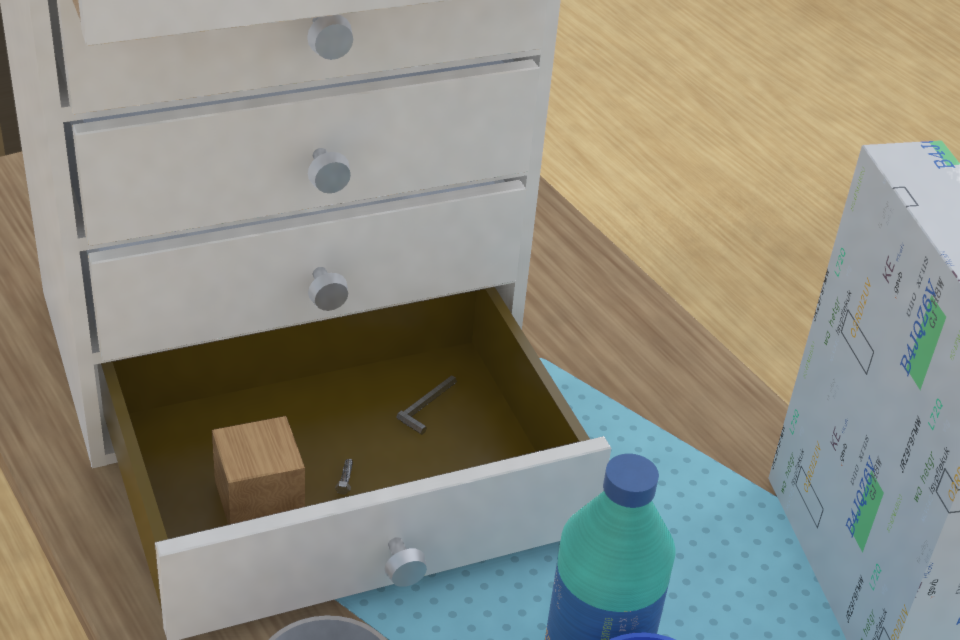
**Question:** Could you tell me how far apart the block @ column 258, row 470 and the bottle @ column 613, row 559 really are?
**Answer:** 27.6 cm

**Question:** Checking: how far is the spot at column 413, row 262 from the bolt @ column 345, row 477?
**Answer:** 16.2 cm

**Question:** From the camera's point of view, is the block @ column 258, row 470 or the bottle @ column 613, row 559 farther away?
**Answer:** The block

**Question:** How far is the hex key @ column 422, row 404 located from the spot at column 384, row 426?
**Answer:** 3.5 cm

**Question:** What's the depth of the hex key @ column 422, row 404 in this frame?
**Answer:** 113.5 cm

**Question:** Which one is more in the foreground, the spot at column 841, row 465 or the spot at column 281, row 383?
**Answer:** The spot at column 841, row 465

**Question:** how far apart the spot at column 281, row 383 and the spot at column 803, row 439
**Answer:** 39.5 cm

